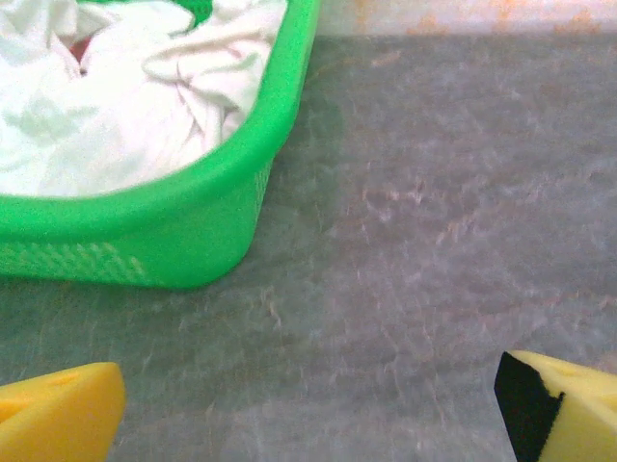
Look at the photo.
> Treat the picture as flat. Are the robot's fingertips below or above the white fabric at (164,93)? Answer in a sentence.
The robot's fingertips appear below the white fabric at (164,93) in the picture.
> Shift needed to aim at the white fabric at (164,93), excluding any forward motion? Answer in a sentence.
Lining the jaws up with the white fabric requires a translation of 94 millimeters left and 46 millimeters up.
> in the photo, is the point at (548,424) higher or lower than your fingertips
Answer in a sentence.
In the photo, the point at (548,424) appears lower than the fingertips.
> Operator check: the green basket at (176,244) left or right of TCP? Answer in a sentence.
Aligning the TCP with the green basket requires a shift to the left.
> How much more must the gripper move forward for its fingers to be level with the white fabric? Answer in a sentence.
To be level with the white fabric, the gripper must still advance 187 millimeters.
